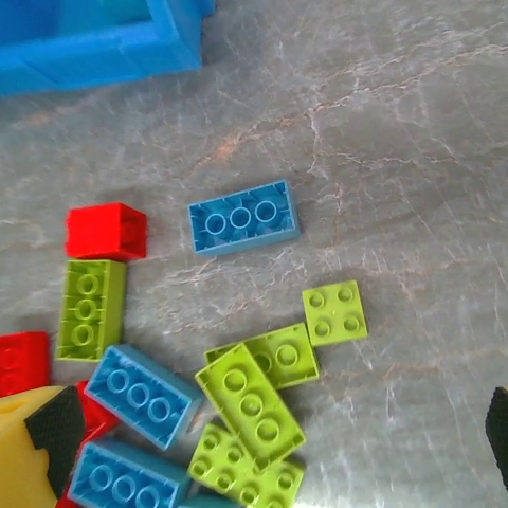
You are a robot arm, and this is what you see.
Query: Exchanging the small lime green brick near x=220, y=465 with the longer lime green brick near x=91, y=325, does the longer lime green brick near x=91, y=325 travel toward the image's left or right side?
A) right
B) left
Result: A)
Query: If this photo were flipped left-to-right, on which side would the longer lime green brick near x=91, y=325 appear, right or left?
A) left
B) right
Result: B)
